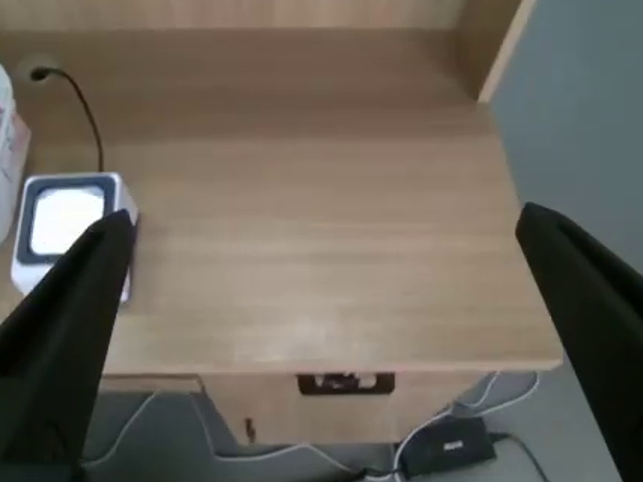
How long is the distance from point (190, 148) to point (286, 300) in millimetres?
223

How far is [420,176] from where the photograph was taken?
576mm

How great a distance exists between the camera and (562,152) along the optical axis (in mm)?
1549

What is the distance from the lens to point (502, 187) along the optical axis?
577 mm

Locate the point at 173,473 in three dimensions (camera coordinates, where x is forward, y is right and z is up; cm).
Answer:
(99.6, -30.9, -48.6)

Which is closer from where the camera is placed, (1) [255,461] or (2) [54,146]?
(2) [54,146]

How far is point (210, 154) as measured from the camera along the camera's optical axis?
568mm

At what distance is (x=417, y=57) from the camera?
0.68 m

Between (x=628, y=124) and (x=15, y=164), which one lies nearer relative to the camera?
(x=15, y=164)

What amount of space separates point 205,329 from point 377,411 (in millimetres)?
349

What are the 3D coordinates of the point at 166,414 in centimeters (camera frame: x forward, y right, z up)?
(104.0, -33.8, -37.9)

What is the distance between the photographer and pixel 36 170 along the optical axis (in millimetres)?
542

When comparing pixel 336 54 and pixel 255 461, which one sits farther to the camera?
pixel 255 461

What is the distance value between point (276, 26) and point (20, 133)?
0.37 m

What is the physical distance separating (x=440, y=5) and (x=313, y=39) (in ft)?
0.57

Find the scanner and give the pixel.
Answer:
[70, 226]

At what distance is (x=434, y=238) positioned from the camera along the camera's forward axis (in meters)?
0.54

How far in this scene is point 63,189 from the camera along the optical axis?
1.476 feet
